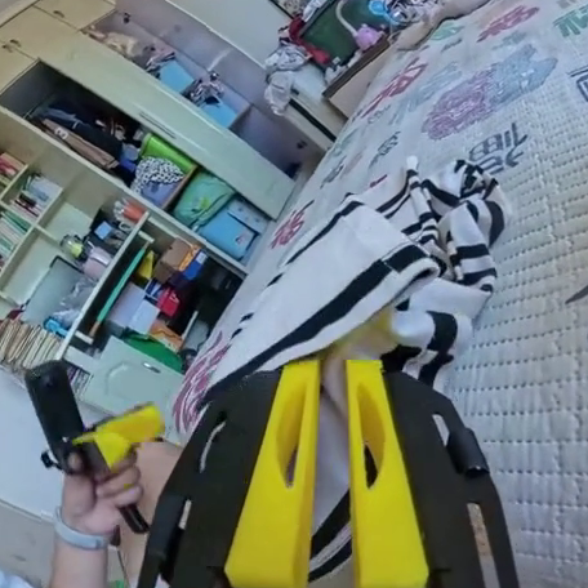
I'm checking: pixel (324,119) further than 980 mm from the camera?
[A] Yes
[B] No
[A] Yes
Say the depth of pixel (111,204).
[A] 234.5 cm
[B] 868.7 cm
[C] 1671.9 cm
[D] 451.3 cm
[A] 234.5 cm
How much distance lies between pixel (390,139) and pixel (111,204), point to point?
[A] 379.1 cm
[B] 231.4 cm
[B] 231.4 cm
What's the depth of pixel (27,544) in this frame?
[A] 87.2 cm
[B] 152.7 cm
[B] 152.7 cm
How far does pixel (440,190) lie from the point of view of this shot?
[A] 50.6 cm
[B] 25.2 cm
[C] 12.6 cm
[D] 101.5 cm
[B] 25.2 cm
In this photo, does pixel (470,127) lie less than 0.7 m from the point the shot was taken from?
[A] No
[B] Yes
[B] Yes
